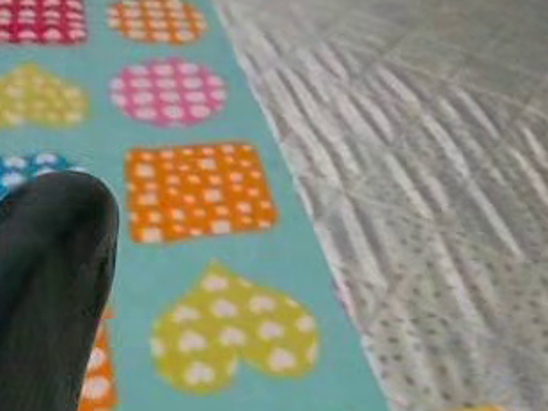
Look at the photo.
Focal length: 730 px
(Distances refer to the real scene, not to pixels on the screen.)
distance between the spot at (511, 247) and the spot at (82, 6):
0.59 metres
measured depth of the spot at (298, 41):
0.90 metres
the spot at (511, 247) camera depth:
0.65 metres
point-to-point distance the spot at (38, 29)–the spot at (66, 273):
0.82 metres
